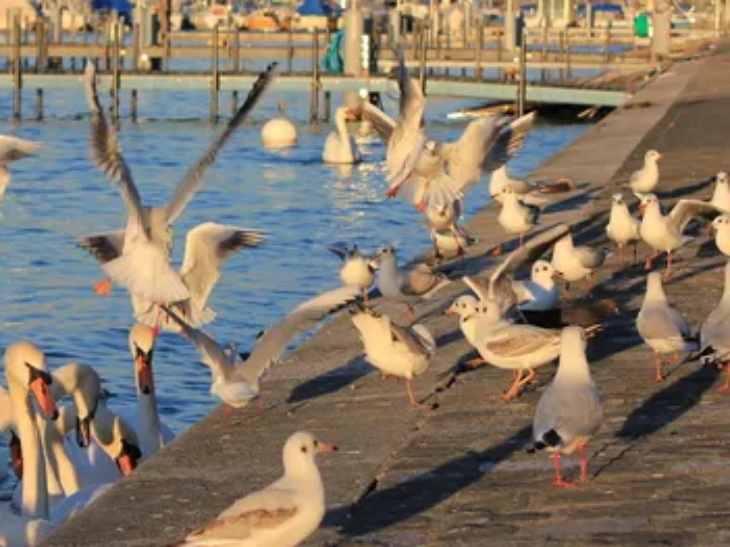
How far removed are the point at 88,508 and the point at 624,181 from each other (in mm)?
11830

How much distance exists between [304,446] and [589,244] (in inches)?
358

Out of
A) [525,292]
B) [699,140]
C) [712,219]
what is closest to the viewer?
[525,292]

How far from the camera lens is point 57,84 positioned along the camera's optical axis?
4746 cm

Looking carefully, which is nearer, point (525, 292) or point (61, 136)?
point (525, 292)

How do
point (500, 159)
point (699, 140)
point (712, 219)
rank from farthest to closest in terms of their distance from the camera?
point (699, 140) → point (500, 159) → point (712, 219)

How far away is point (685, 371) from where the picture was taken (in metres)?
10.0

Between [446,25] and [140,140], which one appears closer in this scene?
[140,140]

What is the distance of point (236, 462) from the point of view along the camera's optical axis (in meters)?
8.62

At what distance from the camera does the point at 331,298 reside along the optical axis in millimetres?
10712

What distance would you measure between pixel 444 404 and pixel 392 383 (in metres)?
0.60

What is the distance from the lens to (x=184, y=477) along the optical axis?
27.5 feet

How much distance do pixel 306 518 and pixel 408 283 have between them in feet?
23.0

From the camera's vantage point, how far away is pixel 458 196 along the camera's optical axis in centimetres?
1838

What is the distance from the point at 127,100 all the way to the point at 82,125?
10.0 meters

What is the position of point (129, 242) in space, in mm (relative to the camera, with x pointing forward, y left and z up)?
(13599, 1423, 189)

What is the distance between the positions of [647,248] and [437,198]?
11.4 feet

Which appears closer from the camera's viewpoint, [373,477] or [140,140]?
[373,477]

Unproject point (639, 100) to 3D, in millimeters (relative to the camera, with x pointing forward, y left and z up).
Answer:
(32215, -3917, 2464)

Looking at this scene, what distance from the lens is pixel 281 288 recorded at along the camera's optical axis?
864 inches

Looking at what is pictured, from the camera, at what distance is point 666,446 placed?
8.42m

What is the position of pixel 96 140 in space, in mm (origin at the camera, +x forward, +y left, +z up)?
(13089, 1565, 776)

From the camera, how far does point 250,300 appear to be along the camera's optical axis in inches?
825
